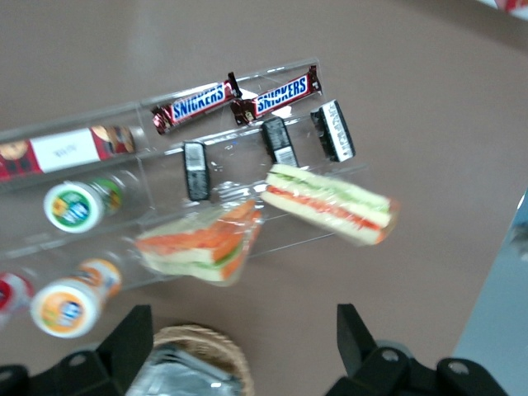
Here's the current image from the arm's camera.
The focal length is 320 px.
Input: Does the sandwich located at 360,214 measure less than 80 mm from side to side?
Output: Yes.
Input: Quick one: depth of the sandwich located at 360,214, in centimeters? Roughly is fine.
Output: 30 cm.
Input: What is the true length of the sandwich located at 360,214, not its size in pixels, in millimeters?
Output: 146 mm.
